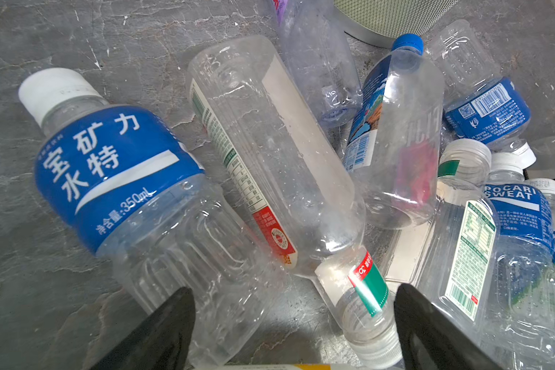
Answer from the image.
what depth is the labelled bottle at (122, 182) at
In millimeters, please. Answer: 104 millimeters.
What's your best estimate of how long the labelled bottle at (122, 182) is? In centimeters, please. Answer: 15.9 centimeters.
